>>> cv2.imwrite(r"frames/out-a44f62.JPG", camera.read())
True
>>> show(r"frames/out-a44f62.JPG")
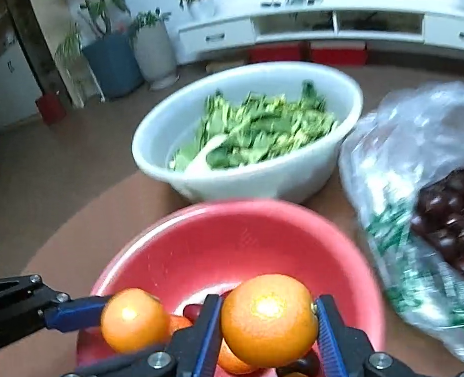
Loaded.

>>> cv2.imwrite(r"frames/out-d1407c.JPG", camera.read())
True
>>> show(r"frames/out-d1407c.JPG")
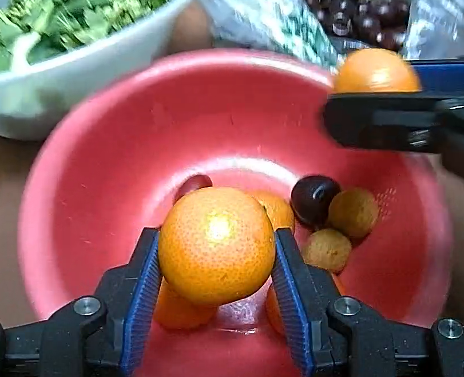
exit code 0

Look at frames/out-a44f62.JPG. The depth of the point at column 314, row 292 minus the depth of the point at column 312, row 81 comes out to -14.9 cm.
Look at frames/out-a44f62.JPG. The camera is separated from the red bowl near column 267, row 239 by 22.6 cm.
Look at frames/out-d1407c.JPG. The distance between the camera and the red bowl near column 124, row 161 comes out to 20.9 cm.
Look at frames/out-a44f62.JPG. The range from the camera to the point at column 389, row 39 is 146.9 cm.
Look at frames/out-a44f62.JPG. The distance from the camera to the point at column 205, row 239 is 24.2 cm.
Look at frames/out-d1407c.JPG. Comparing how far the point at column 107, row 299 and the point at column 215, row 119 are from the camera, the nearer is the point at column 107, row 299.
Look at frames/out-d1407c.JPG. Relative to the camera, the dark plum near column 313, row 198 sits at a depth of 21.1 cm.
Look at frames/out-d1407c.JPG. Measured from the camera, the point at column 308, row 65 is 22.0 cm away.
